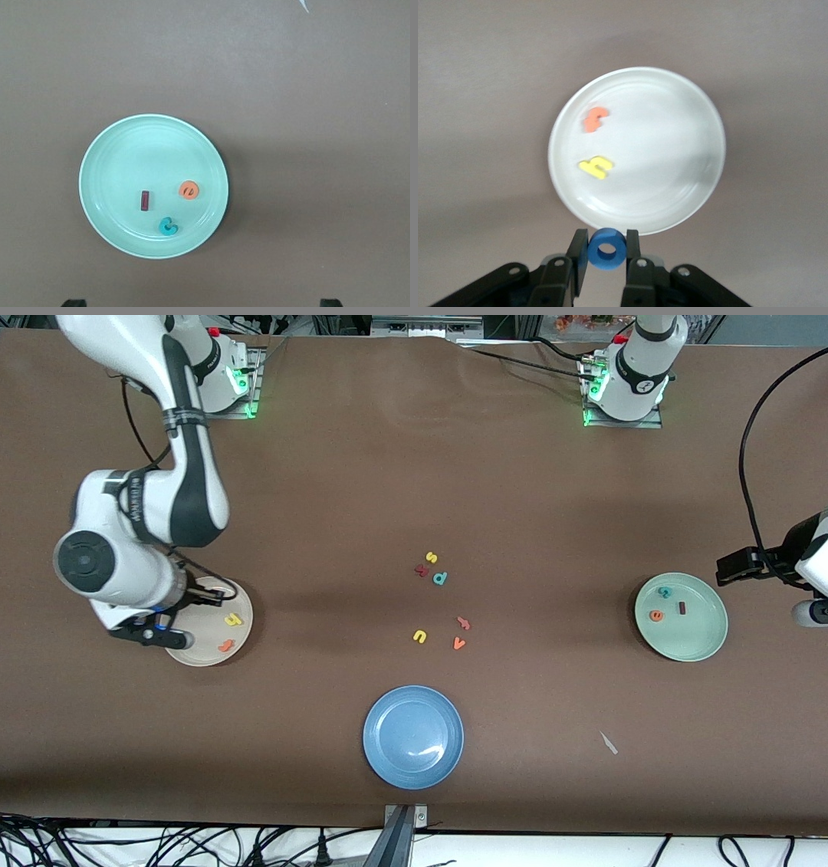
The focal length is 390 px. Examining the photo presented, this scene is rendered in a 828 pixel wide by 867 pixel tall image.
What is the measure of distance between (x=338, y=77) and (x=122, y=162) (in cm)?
30.9

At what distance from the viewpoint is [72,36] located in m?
0.52

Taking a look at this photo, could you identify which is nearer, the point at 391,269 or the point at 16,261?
the point at 391,269

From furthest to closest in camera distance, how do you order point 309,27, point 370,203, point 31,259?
point 31,259, point 370,203, point 309,27

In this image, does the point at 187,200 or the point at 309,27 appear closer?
the point at 309,27

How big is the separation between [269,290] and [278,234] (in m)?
0.09

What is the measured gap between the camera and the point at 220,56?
1.684ft

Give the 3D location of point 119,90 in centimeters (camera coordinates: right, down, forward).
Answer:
(-11.3, -8.3, 53.0)

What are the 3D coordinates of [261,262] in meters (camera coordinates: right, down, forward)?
(0.081, 0.157, 0.556)

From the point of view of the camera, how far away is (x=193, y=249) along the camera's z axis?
559 millimetres

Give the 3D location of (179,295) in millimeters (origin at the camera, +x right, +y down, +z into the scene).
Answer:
(-37, 207, 573)

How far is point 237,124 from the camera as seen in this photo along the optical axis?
52.6 cm

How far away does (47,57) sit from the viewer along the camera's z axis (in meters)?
0.53

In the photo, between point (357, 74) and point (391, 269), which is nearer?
point (357, 74)

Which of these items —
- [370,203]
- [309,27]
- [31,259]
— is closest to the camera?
[309,27]

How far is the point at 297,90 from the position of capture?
51.3cm

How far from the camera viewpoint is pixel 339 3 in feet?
1.61

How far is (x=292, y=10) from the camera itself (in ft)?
1.63

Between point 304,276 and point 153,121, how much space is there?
30.6 centimetres

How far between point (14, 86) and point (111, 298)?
0.33 meters

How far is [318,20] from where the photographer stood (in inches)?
19.57

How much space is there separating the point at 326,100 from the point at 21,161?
42.2cm

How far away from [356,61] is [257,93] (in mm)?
136
